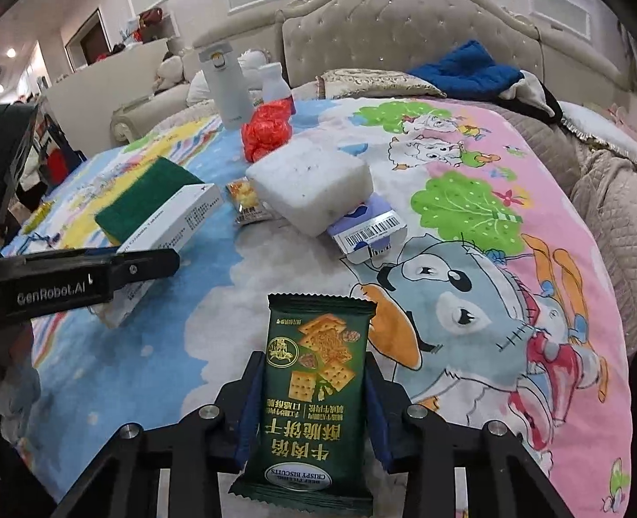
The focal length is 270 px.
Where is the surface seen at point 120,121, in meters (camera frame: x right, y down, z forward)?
(-1.211, -0.911, 1.226)

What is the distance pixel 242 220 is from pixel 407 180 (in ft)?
0.47

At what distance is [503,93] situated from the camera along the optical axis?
0.78m

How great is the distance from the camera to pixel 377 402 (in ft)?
0.26

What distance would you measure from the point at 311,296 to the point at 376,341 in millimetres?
40

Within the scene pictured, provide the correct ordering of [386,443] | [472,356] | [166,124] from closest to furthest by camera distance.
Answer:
[386,443] < [472,356] < [166,124]

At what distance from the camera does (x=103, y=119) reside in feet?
3.87

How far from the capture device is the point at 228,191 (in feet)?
0.85

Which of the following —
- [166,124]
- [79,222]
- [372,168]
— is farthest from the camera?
[166,124]

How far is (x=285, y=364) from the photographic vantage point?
103 millimetres

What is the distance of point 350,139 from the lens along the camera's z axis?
0.30 metres

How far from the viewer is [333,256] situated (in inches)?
6.93

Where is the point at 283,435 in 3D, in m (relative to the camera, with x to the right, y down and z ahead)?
(-0.012, 0.064, 0.085)

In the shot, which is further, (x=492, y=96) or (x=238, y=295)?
(x=492, y=96)

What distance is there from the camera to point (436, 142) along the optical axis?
0.907 feet

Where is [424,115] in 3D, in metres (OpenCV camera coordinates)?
(0.159, -0.221, 0.352)

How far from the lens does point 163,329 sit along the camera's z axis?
15.2 cm

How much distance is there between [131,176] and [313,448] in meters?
0.49

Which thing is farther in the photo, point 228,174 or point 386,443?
point 228,174

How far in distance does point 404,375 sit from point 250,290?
103 millimetres

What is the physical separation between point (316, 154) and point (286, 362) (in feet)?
0.46

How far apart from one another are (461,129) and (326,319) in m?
0.34

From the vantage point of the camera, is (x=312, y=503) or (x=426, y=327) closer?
(x=312, y=503)
